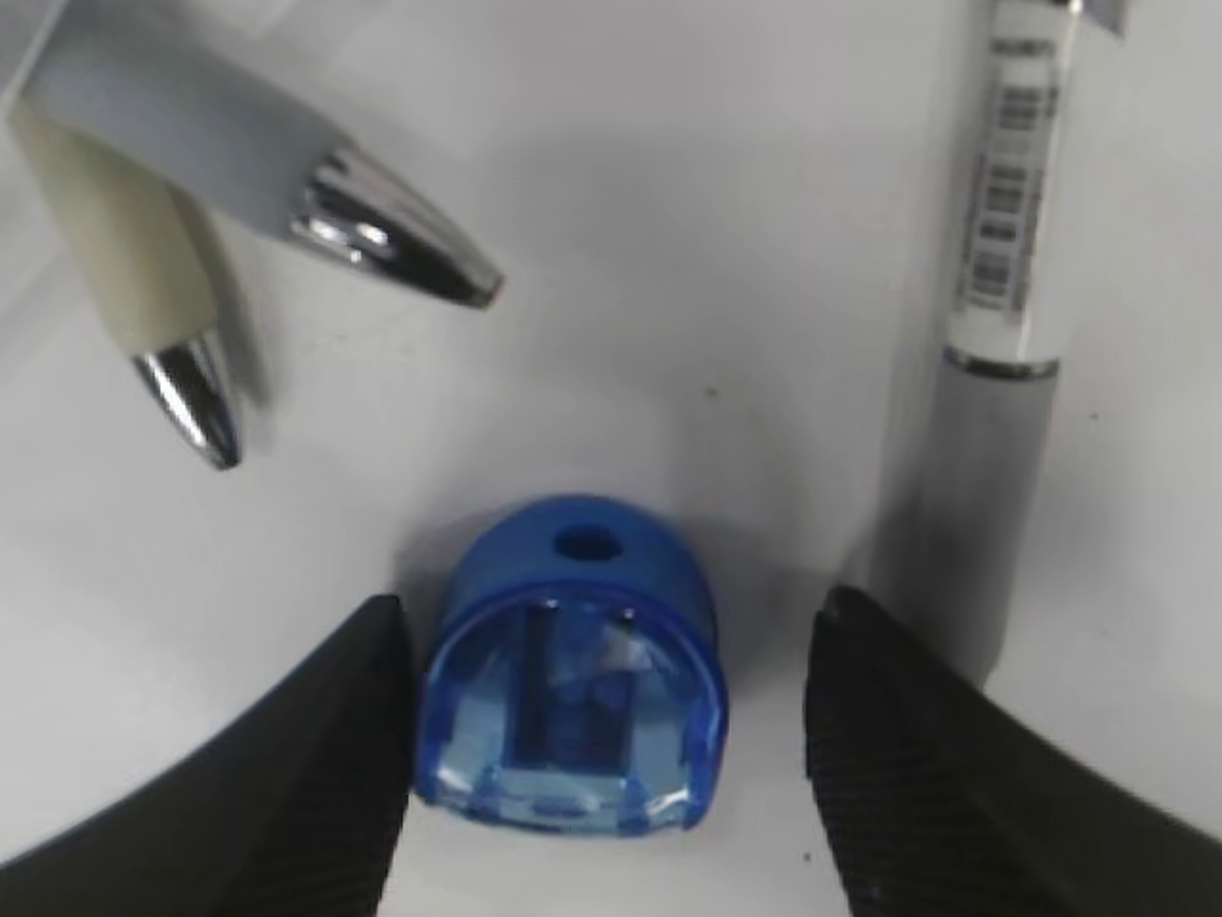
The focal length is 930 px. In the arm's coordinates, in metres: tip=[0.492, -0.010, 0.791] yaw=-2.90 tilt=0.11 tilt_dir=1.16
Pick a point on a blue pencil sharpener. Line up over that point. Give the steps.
Blue pencil sharpener: at (571, 667)
Spot straight below the gripper: (605, 618)
Gap right in the image ~ -0.003 m
Gap up in the image ~ 0.006 m, after correcting for the viewing angle (in raw pixels, the point is below the landing spot)
Image right, in the arm's axes = (cos(yaw), sin(yaw)) = (cos(-2.90), sin(-2.90)) = (-0.971, -0.239)
Image up, in the arm's axes = (-sin(yaw), cos(yaw)) = (0.239, -0.971)
Move = gap right * image right + gap up * image up = -0.003 * (-0.971, -0.239) + 0.006 * (0.239, -0.971) = (0.004, -0.005) m
New position = tip + move = (0.492, -0.010) + (0.004, -0.005) = (0.496, -0.015) m
Distance to move = sqrt(0.004**2 + (-0.005)**2) = 0.006 m
Lined up before moving (within 0.02 m)? 0.006 < 0.02, so yes
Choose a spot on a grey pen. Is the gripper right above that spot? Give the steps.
Grey pen: at (995, 383)
Spot straight below the gripper: (605, 618)
Gap right in the image ~ 0.040 m
Gap up in the image ~ 0.038 m
Image right, in the arm's axes = (cos(yaw), sin(yaw)) = (cos(-2.90), sin(-2.90)) = (-0.971, -0.239)
Image up, in the arm's axes = (-sin(yaw), cos(yaw)) = (0.239, -0.971)
Move = gap right * image right + gap up * image up = 0.040 * (-0.971, -0.239) + 0.038 * (0.239, -0.971) = (-0.030, -0.046) m
New position = tip + move = (0.492, -0.010) + (-0.030, -0.046) = (0.462, -0.056) m
Distance to move = sqrt((-0.030)**2 + (-0.046)**2) = 0.055 m
Lined up (within 0.02 m)? 0.055 >= 0.02, so no
